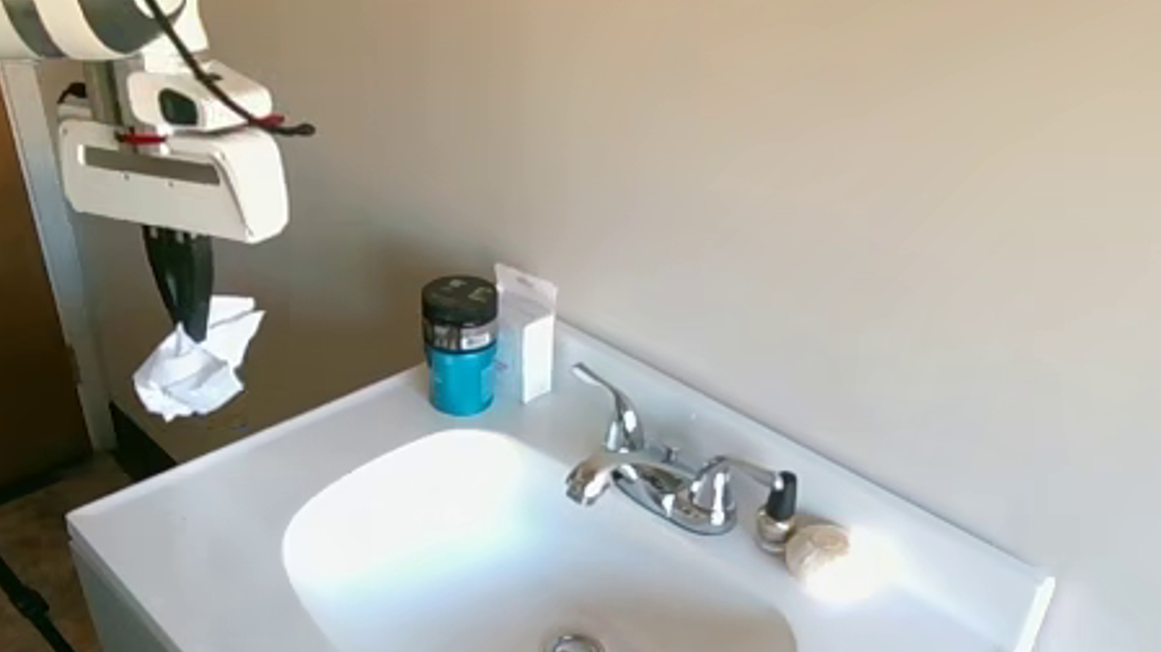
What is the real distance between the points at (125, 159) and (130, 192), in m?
0.024
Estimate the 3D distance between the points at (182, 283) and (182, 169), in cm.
9.3
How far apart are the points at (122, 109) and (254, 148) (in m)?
0.091
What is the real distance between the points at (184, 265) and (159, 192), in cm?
5.6
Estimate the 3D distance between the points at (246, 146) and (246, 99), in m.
0.032
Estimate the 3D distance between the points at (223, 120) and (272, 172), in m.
0.049
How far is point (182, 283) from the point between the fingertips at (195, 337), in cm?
5.2
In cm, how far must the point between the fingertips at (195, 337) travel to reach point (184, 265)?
6.8
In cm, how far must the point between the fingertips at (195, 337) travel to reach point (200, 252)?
7.6
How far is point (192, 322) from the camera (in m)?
0.798
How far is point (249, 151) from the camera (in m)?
0.703
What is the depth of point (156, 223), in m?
0.763
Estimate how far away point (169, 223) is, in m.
0.755
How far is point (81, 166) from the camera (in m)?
0.778
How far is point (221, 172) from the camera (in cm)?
70.6
